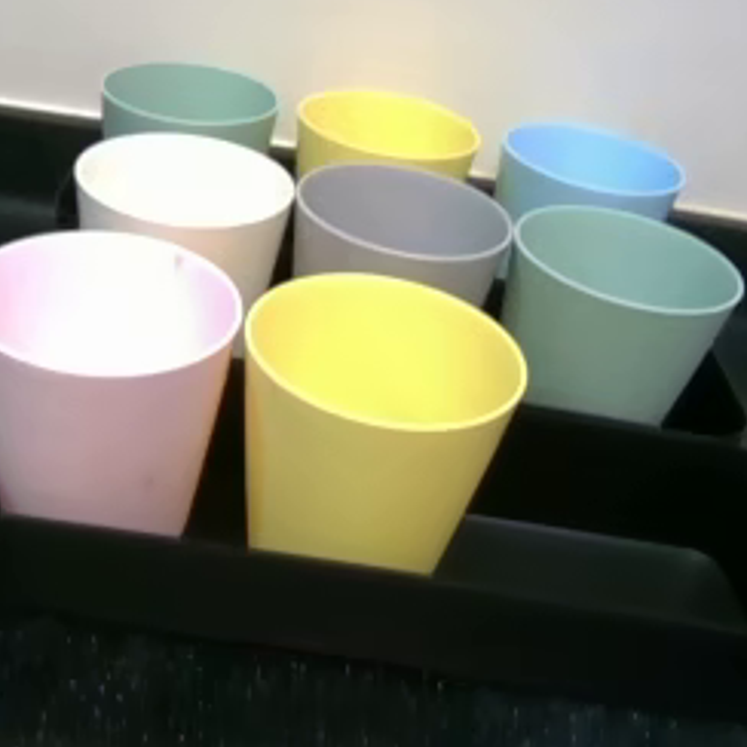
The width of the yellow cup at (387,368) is 2.6 in.
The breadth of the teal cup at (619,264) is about 2.7 in.
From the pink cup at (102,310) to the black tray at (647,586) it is 7.9 in.
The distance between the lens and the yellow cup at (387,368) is 11.8 in.
